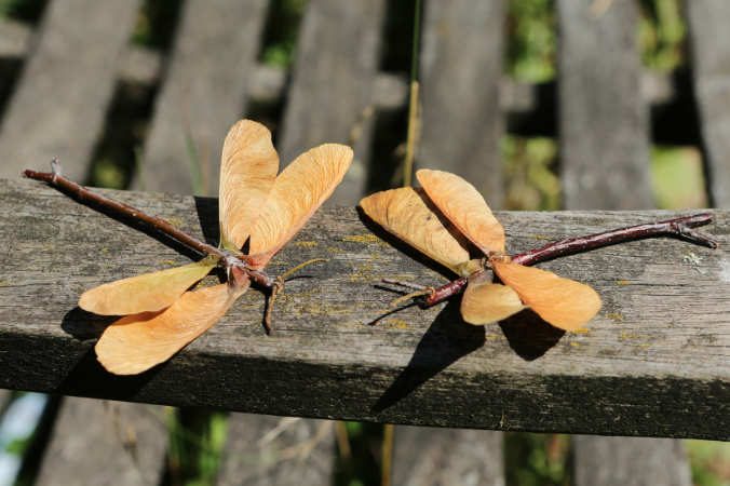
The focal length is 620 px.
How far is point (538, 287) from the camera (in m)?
0.151
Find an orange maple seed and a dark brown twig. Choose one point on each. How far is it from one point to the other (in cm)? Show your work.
Orange maple seed: at (163, 329), depth: about 14.9 cm
Dark brown twig: at (586, 245), depth: about 16.9 cm
Difference in the image plane: about 11.1 cm
Depth difference = 16.9 - 14.9 = 2.0 cm
Straight-line distance = sqrt(difference in the image plane^2 + depth difference^2) = sqrt(11.1^2 + 2.0^2) = 11.3 cm
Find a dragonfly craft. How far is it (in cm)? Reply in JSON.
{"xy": [477, 225], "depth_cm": 16.8}
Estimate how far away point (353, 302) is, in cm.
15.9
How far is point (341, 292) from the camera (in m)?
0.161
